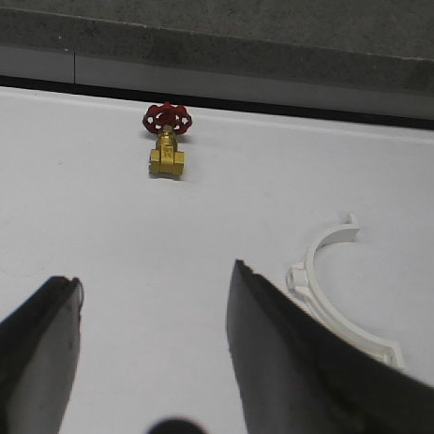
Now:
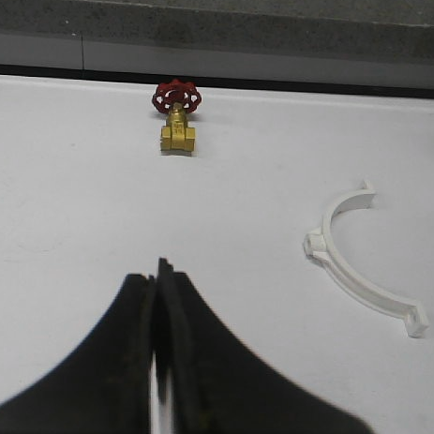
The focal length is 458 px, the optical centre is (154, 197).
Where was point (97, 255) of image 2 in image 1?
hidden
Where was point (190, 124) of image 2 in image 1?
[180, 146]
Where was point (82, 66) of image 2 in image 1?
[74, 80]
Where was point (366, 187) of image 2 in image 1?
[350, 221]
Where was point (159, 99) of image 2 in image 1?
[150, 120]
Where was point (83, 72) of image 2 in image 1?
[75, 86]
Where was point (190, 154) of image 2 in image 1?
[178, 178]
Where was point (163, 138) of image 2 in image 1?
[152, 161]
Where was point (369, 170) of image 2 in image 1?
[356, 201]
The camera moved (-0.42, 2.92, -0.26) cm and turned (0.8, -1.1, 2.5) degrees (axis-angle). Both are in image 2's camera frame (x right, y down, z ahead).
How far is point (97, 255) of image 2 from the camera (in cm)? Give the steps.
In image 1: hidden, so can't triangulate
Depth ≈ 37.7 cm
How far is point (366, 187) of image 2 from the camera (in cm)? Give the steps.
In image 1: (350, 221)
Lens distortion: small
With the camera's turn undone = (350, 221) rotated by (-0.8, 1.1, -2.5) degrees = (362, 219)
Disparity in y = 219 − 187 = 32 px
Pixels from centre = 219 − 197 = 22 px
Depth = (focal length × move down − pixels from centre × move ahead) ÷ disparity = (458 × 2.92 − 22 × (-0.26)) ÷ 32 = (1337.36 − (-5.72)) ÷ 32 = 1343.08 ÷ 32 = 42.0 cm
